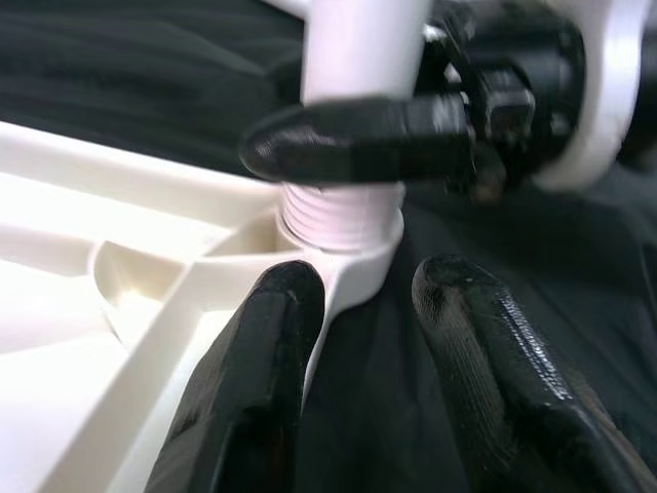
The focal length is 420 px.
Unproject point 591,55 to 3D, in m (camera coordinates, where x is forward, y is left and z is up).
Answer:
(0.117, -0.072, 0.053)

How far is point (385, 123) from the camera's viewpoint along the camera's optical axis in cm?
12.4

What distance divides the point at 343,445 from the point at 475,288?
0.107m

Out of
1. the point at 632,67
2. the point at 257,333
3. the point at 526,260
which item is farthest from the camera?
the point at 526,260

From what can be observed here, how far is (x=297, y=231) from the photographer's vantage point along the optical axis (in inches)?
6.72

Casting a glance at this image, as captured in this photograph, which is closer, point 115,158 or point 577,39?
point 577,39

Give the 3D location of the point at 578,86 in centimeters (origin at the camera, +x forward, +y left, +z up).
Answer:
(12.0, -7.0, 4.5)

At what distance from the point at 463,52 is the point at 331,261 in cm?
8.7

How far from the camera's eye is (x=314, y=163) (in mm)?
130

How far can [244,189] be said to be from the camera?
185 mm

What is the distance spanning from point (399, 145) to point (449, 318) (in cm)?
6.4

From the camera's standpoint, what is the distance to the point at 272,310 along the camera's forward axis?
0.072 metres

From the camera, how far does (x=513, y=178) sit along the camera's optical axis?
0.463 feet

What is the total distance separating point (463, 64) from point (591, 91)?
37 millimetres

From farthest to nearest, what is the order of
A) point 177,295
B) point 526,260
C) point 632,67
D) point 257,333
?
point 526,260, point 177,295, point 632,67, point 257,333

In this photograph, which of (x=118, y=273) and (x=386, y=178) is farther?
(x=118, y=273)

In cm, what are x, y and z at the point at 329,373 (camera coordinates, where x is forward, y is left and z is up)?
(17.4, 0.1, -5.3)

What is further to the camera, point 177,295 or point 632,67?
point 177,295

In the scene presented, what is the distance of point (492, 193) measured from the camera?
0.472ft

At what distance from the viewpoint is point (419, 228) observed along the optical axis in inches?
9.23

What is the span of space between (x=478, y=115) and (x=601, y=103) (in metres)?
0.032

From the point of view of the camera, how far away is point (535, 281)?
0.219m

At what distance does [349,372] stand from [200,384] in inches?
4.73
